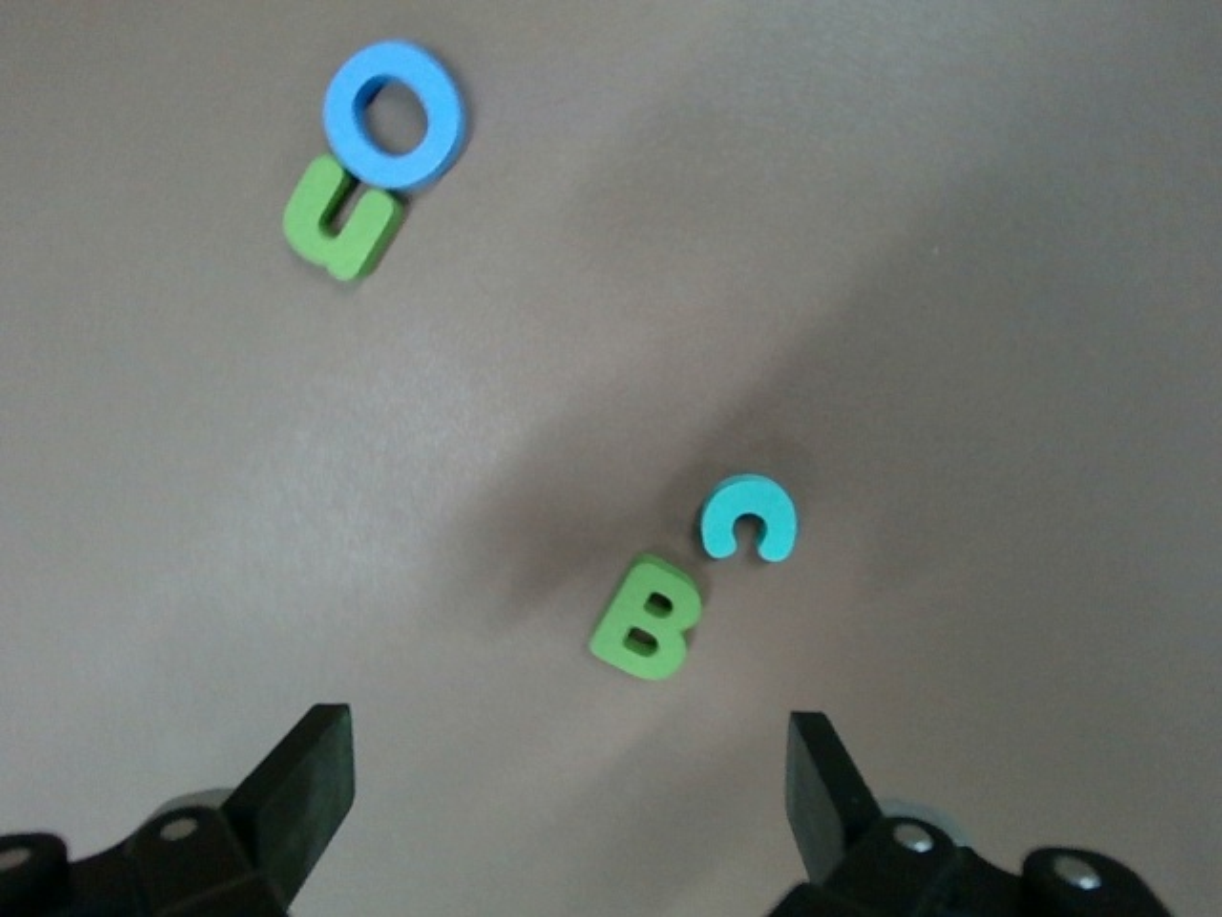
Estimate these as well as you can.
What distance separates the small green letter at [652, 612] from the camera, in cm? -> 20.0 centimeters
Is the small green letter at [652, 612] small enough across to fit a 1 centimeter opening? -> No
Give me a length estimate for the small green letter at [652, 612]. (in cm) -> 3.2 centimeters
